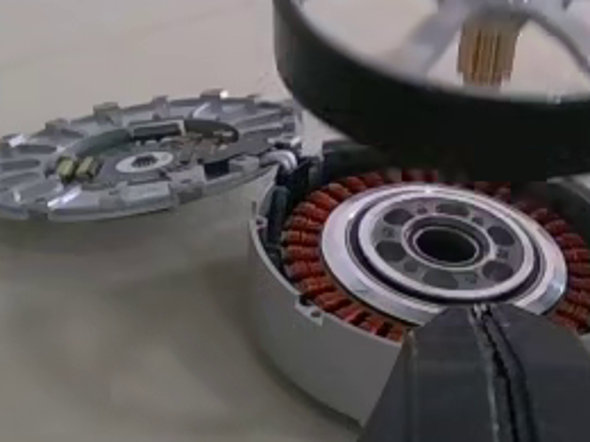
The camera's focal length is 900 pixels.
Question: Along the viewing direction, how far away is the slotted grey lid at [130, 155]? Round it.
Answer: It's about 24 cm away.

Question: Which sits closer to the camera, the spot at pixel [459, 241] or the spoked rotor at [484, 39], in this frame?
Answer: The spoked rotor at [484, 39].

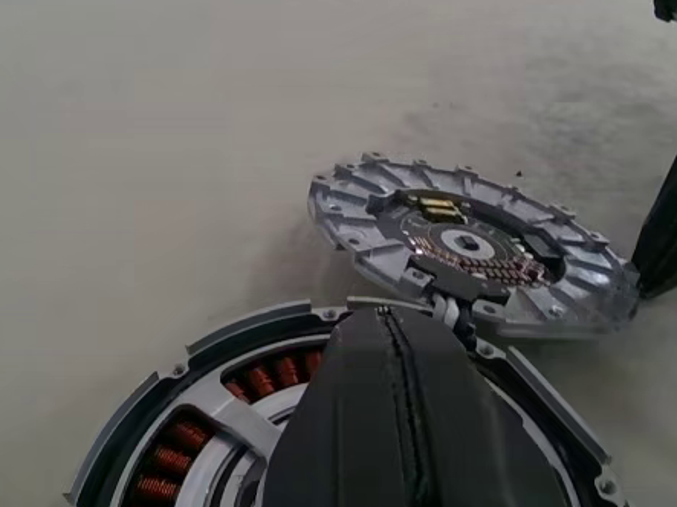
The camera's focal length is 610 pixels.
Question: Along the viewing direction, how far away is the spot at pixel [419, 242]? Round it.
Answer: It's about 16 cm away.

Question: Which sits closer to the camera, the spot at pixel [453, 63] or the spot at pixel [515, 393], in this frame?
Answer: The spot at pixel [515, 393].

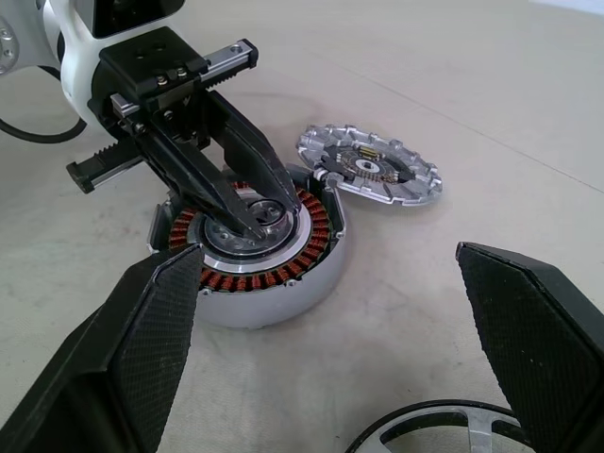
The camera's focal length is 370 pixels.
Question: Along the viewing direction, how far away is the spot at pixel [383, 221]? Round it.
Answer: It's about 22 cm away.

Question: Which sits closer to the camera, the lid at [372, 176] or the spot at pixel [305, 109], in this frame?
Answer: The lid at [372, 176].

